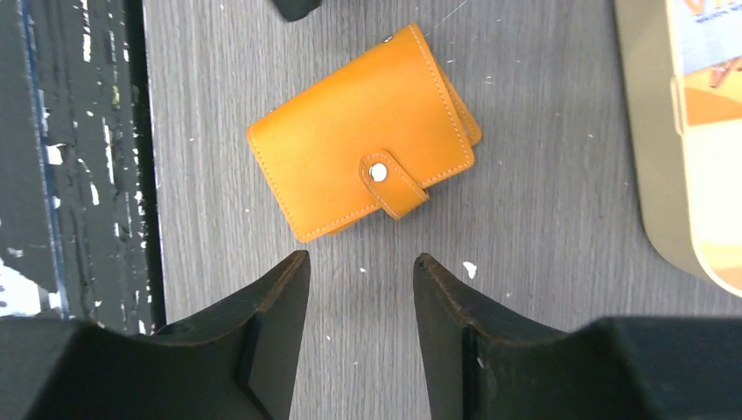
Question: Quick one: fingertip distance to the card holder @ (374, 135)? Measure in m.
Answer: 0.073 meters

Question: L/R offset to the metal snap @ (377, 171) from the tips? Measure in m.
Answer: 0.009 meters right

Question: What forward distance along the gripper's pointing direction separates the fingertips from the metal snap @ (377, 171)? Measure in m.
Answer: 0.059 meters

